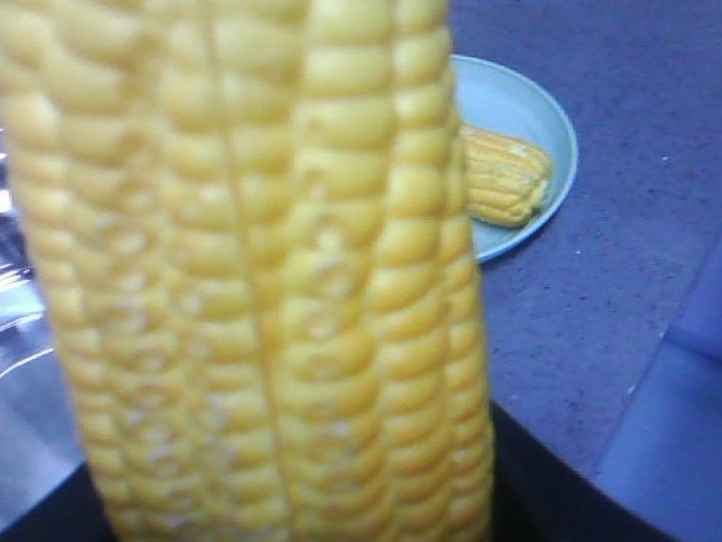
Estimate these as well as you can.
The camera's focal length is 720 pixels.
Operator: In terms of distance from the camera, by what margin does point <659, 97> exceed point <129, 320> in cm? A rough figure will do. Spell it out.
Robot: Forty-six centimetres.
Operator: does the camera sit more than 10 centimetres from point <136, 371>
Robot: No.
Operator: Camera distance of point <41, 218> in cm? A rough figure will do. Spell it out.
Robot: Seven centimetres.
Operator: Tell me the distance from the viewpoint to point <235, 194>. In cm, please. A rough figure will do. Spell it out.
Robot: Six centimetres.
